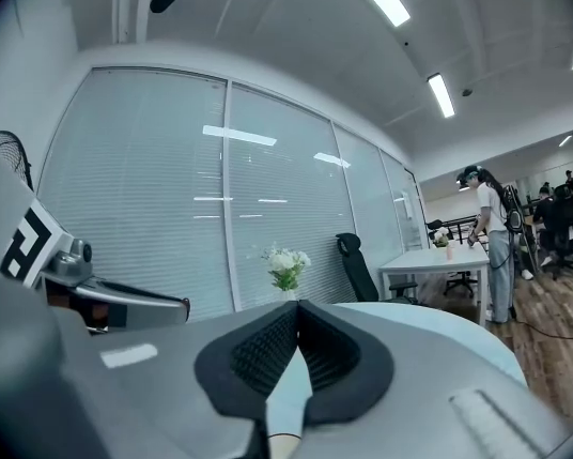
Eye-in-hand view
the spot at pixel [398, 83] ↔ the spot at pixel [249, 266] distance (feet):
11.8
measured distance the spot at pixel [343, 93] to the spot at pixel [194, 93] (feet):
7.2
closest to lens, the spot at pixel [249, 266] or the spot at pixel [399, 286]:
spot at pixel [249, 266]
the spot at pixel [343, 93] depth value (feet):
6.2
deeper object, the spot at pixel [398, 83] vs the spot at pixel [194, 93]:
spot at pixel [398, 83]
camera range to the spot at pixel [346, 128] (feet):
5.4
